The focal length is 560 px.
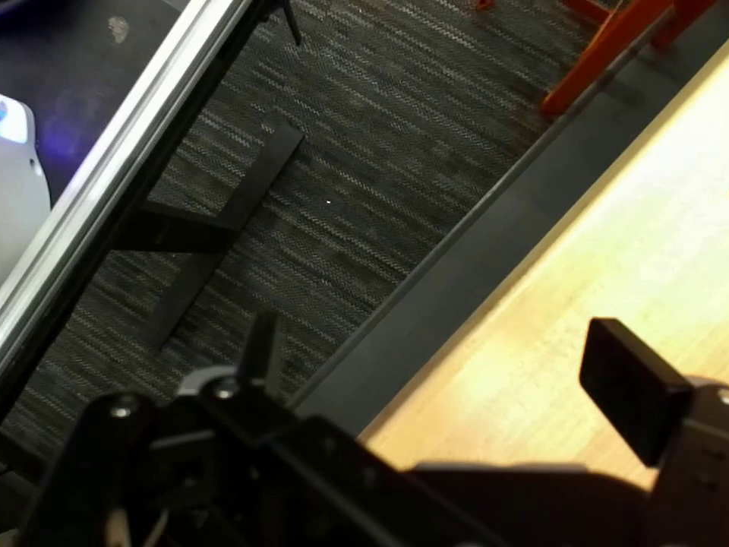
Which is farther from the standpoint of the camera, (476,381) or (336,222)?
(336,222)

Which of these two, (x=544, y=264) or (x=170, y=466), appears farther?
(x=544, y=264)

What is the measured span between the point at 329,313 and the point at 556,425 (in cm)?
100.2

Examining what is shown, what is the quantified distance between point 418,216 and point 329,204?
20.3cm

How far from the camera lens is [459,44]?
49.13 inches

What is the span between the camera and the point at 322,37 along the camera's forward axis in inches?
49.69

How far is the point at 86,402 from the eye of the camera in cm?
130.4

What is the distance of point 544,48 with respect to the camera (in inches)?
48.85

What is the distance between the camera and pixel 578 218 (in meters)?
0.29

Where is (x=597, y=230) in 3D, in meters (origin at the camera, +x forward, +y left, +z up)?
(0.291, -0.118, 0.022)

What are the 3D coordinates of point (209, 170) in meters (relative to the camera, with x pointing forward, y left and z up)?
(1.280, 0.363, 0.240)

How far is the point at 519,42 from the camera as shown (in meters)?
1.24

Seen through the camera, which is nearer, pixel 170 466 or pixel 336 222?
pixel 170 466

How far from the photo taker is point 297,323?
128.2 cm

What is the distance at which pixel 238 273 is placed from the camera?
4.210 feet

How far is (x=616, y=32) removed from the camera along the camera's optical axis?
90.3 cm

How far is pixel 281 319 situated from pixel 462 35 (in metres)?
0.76

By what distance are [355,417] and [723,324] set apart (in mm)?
1054

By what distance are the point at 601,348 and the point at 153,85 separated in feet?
1.13

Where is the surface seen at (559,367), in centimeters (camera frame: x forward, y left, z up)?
(29.3, -10.0, -4.8)

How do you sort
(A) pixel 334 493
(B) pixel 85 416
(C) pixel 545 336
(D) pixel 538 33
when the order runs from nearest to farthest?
(A) pixel 334 493
(B) pixel 85 416
(C) pixel 545 336
(D) pixel 538 33

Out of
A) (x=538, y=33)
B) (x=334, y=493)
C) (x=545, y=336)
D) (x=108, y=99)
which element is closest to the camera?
(x=334, y=493)

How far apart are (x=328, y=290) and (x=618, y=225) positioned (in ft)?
3.32
